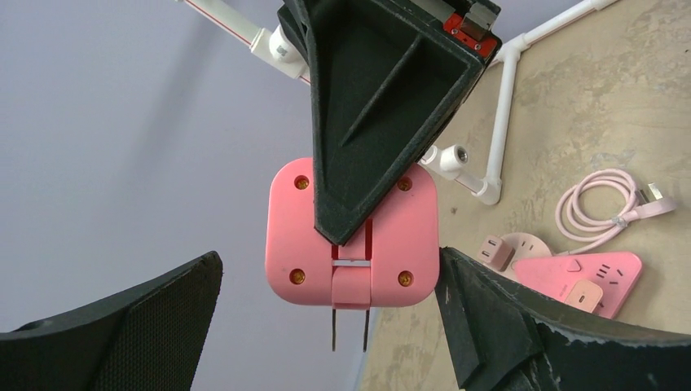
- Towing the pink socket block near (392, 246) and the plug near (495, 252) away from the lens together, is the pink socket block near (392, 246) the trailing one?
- yes
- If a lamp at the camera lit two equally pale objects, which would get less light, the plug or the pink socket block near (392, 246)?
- the plug
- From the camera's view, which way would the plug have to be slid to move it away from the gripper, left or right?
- right
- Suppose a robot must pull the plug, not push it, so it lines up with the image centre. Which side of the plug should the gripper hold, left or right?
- left
